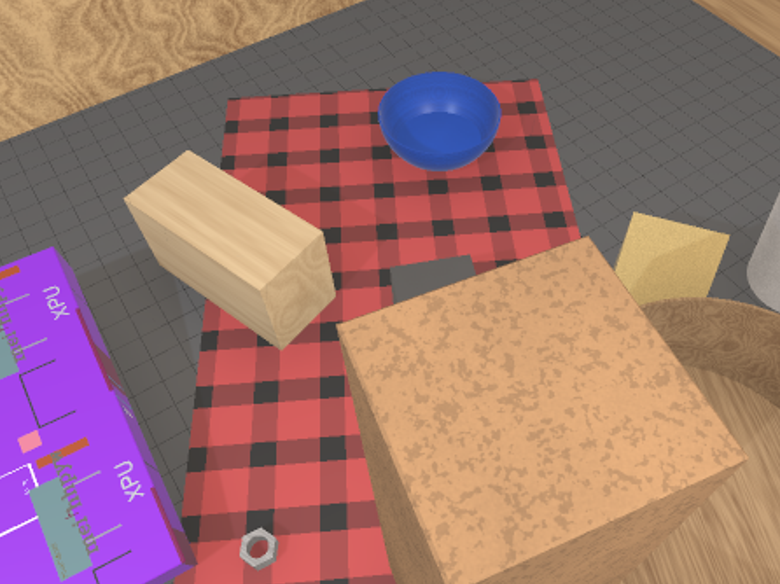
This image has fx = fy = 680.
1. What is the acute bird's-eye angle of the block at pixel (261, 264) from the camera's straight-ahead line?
47 degrees
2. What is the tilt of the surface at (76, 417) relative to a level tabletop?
12 degrees
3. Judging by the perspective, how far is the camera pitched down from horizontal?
55 degrees
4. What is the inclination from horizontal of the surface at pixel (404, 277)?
0 degrees
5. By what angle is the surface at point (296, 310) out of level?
90 degrees
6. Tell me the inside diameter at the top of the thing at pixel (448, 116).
3 inches
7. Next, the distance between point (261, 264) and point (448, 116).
8 inches
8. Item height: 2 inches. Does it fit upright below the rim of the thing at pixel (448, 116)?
nope
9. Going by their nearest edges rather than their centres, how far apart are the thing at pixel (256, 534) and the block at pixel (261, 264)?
4 inches
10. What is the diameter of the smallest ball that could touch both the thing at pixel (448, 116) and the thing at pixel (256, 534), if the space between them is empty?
10 inches
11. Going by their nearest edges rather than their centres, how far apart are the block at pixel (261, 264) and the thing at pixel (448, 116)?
4 inches
